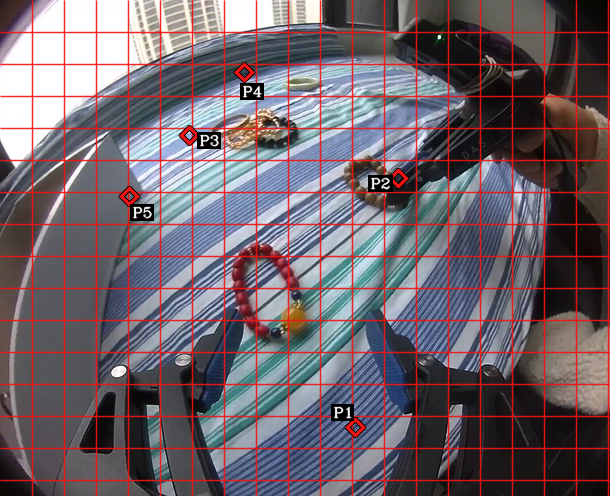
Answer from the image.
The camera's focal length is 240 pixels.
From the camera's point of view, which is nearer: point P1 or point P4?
Point P1

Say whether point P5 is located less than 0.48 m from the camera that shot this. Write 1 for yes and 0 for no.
1

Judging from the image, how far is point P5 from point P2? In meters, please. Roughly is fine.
0.30 m

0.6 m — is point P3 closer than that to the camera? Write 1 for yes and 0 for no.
1

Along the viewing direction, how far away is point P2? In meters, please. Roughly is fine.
0.19 m

